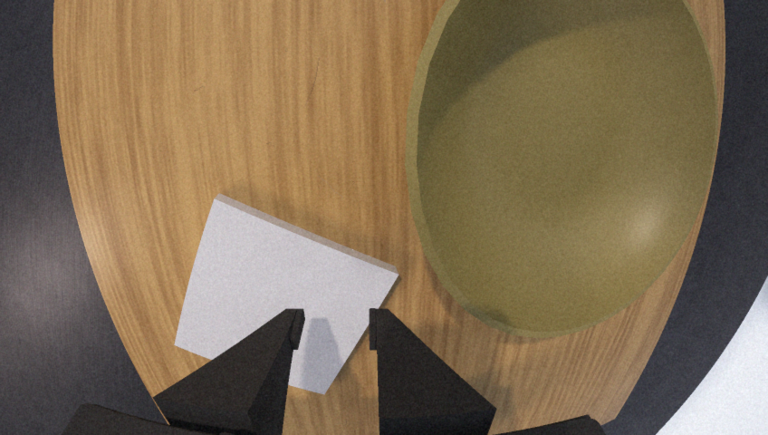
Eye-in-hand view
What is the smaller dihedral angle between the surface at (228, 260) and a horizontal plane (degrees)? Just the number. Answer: 0
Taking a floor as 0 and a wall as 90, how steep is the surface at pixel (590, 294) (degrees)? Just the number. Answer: 58
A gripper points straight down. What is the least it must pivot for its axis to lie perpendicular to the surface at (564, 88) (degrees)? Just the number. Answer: 0
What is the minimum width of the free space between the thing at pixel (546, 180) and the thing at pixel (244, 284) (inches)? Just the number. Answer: 1.1
